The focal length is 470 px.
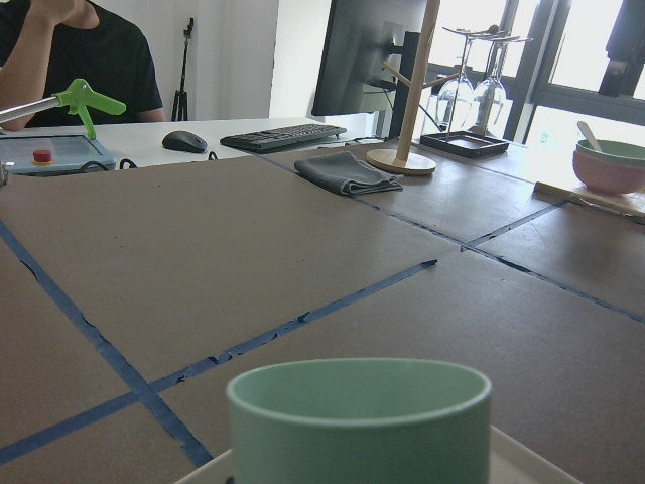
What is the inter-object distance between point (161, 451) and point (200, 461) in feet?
0.069

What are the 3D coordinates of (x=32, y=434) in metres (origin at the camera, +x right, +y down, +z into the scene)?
(-0.148, 0.097, 0.238)

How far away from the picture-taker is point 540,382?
332 mm

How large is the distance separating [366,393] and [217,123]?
143.8cm

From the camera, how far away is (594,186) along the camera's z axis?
797 mm

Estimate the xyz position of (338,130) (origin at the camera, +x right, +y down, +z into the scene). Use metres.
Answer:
(0.048, -0.366, 1.503)

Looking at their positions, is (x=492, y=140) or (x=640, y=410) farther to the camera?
(x=492, y=140)

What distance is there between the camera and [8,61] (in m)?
1.057

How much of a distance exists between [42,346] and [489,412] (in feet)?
0.911

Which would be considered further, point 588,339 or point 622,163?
point 622,163

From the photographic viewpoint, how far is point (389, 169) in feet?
2.664

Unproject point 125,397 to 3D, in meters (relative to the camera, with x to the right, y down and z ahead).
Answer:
(-0.113, 0.088, 0.268)

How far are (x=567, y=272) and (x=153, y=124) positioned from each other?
1.208 meters

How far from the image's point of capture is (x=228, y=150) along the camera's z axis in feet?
3.975

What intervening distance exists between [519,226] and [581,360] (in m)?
0.306

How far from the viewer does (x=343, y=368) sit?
17.3 centimetres

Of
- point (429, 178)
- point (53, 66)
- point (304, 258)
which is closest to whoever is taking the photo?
point (304, 258)

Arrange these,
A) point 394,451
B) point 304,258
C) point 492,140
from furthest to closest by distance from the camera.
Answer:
1. point 492,140
2. point 304,258
3. point 394,451

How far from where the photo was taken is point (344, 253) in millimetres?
487

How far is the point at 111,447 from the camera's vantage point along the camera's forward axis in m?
0.237

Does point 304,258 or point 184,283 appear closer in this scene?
point 184,283

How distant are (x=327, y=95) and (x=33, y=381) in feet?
2.964

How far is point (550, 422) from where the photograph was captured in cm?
29.6
